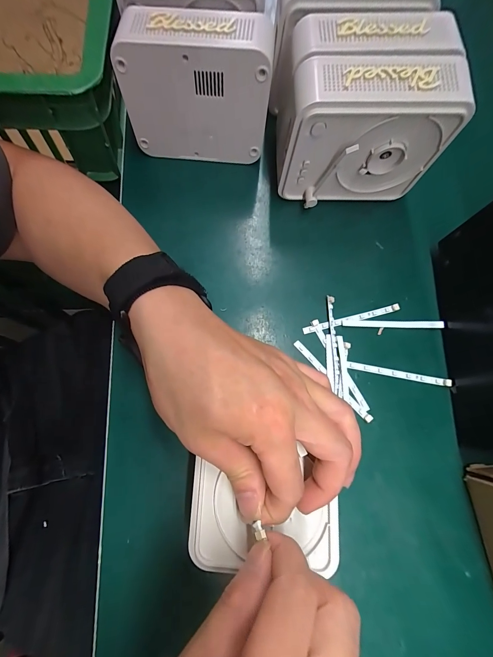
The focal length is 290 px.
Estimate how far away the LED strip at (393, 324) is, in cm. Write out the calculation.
Opposite edges: (341, 322), (444, 325)
Real span ≈ 9.3 cm
Span in pixels = √((444 − 341)² + (325 − 322)²) = 103 px
Distance from the camera = focal length × real span ÷ span in pixels = 290 × 9.3 ÷ 103 = 26.2 cm
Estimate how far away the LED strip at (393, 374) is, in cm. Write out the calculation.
Opposite edges: (347, 365), (452, 384)
Real span ≈ 9.2 cm
Span in pixels = √((452 − 347)² + (384 − 365)²) = 107 px
Distance from the camera = focal length × real span ÷ span in pixels = 290 × 9.2 ÷ 107 = 24.9 cm
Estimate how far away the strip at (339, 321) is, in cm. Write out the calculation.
Opposite edges: (302, 329), (399, 306)
Real span ≈ 9.0 cm
Span in pixels = √((399 − 302)² + (329 − 306)²) = 100 px
Distance from the camera = focal length × real span ÷ span in pixels = 290 × 9.0 ÷ 100 = 26.1 cm
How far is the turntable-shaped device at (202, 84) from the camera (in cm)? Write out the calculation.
Opposite edges: (112, 66), (272, 66)
Real span ≈ 14.4 cm
Span in pixels = 272 − 112 = 160 px
Distance from the camera = focal length × real span ÷ span in pixels = 290 × 14.4 ÷ 160 = 26.1 cm
